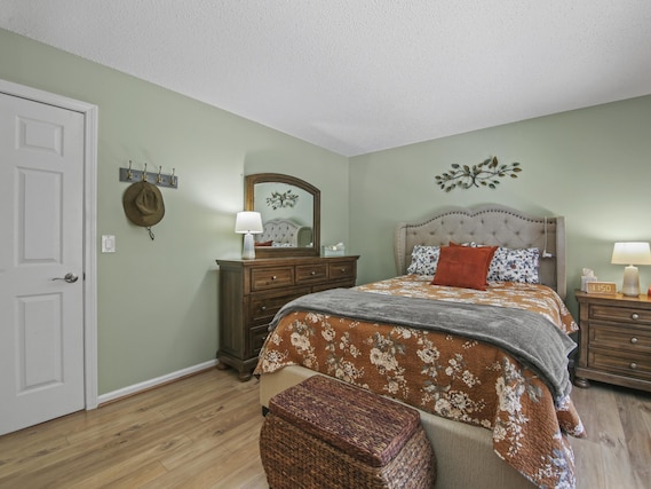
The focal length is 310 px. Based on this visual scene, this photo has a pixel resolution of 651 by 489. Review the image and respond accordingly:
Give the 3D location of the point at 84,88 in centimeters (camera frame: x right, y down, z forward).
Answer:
(-167, -108, 221)

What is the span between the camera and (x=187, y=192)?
8.99 feet

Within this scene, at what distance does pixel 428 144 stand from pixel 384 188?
0.77m

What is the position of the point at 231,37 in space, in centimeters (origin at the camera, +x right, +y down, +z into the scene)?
(-58, -130, 194)

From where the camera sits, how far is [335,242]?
4279mm

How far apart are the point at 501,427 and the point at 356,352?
2.43 feet

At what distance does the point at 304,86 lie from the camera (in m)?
2.52

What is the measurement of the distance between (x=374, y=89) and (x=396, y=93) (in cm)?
20

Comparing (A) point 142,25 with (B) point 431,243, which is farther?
(B) point 431,243

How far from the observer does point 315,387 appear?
1.56 metres

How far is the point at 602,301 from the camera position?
2.32 meters

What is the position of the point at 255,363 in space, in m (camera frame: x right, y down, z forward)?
(-0.60, 1.04, 2.70)

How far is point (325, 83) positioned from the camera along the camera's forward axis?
2457 millimetres

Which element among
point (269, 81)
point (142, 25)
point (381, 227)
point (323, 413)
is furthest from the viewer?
point (381, 227)

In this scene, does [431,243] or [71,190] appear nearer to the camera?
[71,190]

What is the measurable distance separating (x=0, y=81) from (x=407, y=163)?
361 cm

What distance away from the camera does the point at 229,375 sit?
109 inches

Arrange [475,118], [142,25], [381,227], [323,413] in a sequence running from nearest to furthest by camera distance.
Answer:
[323,413], [142,25], [475,118], [381,227]

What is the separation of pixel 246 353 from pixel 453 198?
2.78 metres

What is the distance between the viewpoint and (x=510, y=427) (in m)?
1.14

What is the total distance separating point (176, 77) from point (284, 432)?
8.44 feet

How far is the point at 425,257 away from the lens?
3.37 metres

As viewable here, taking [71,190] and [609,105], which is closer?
[71,190]
